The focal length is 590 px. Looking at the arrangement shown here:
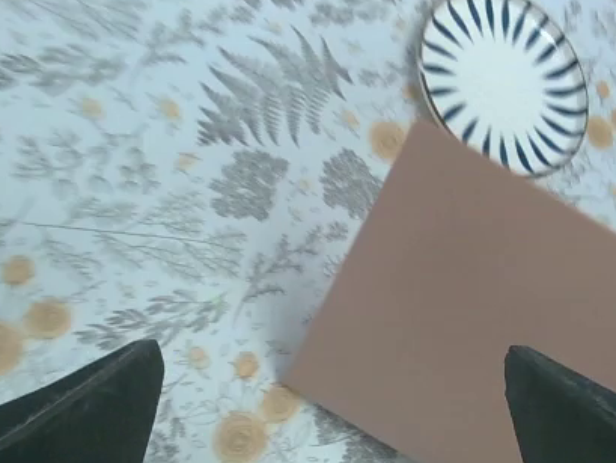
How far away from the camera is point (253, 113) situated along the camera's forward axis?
0.502m

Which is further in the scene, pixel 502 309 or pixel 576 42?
pixel 576 42

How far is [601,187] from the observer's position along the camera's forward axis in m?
0.619

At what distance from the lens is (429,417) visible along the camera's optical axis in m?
0.405

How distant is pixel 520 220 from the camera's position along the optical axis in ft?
1.038

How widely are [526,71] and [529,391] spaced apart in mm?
553

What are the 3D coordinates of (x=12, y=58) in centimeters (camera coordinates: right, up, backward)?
(-21.3, 12.4, -44.8)

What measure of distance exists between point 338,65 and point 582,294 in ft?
1.036

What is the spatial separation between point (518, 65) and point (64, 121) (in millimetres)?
436

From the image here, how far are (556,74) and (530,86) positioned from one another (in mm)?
41

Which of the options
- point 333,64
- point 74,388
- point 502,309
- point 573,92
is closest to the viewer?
point 74,388

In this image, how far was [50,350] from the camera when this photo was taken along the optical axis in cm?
40.5

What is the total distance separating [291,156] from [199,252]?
115mm

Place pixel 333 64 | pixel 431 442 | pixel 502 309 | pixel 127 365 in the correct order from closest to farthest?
pixel 127 365 → pixel 502 309 → pixel 431 442 → pixel 333 64

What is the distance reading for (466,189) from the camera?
320 millimetres

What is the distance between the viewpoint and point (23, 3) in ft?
1.514

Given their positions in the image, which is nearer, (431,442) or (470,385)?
(470,385)

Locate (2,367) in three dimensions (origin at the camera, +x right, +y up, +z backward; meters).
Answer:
(-0.203, -0.090, -0.393)

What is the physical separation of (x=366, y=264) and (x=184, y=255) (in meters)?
0.157

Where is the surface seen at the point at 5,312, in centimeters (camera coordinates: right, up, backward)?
(-20.4, -5.5, -40.3)

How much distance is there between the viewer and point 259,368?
44.9cm

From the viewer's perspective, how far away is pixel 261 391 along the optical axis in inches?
17.53

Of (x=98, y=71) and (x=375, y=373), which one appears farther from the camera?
(x=98, y=71)
